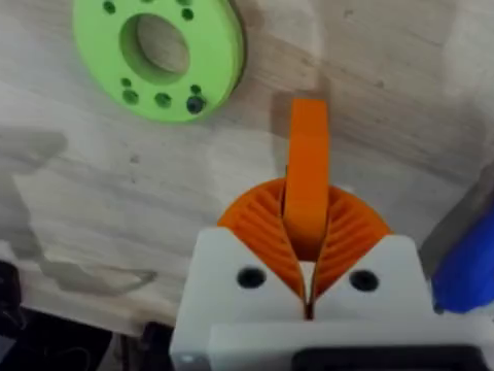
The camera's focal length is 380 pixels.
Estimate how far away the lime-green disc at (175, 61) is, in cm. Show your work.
Real size ≈ 8.8 cm
Edges: (84, 61), (242, 61)
Size in pixels = 242 - 84 = 158 px
Distance from the camera = focal length * real size / size in pixels = 380 * 8.8 / 158 = 21.2 cm
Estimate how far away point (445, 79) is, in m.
0.216
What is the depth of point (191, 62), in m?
0.202
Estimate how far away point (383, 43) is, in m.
0.207
